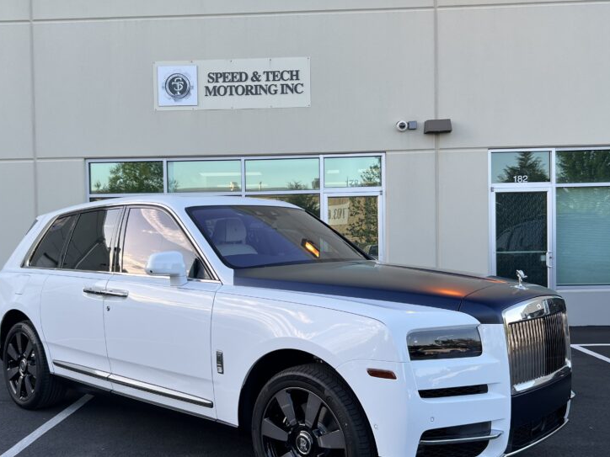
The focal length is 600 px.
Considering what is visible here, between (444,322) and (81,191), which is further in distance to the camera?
(81,191)

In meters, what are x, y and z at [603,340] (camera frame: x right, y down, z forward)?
(4.54, 1.72, 9.37)

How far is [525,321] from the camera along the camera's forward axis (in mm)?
3414

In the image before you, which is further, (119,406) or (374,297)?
(119,406)

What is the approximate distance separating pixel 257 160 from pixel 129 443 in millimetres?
7089

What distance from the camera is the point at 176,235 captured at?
4.28 meters

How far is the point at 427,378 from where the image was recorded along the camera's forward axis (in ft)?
9.83

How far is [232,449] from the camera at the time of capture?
448 centimetres

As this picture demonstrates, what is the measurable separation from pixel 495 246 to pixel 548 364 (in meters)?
7.59

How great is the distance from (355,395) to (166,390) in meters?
1.53

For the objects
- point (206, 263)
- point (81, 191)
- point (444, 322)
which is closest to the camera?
point (444, 322)

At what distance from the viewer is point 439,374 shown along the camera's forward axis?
3.02 meters

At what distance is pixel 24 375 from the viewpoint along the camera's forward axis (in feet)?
17.7

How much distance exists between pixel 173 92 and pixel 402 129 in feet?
13.5

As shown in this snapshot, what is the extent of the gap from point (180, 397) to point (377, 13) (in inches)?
348

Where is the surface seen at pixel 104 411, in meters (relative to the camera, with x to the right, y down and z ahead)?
(-1.87, 1.70, 5.44)

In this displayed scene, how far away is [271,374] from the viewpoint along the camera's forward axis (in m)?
3.64

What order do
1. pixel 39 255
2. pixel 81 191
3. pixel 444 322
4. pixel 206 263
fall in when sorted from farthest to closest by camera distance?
pixel 81 191 > pixel 39 255 > pixel 206 263 > pixel 444 322

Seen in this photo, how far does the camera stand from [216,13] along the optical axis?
10967 millimetres

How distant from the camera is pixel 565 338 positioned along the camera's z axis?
3836 mm

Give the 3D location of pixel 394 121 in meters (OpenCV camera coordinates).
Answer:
(1.58, -1.89, 10.87)

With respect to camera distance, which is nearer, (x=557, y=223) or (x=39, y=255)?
(x=39, y=255)

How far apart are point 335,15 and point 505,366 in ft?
29.5
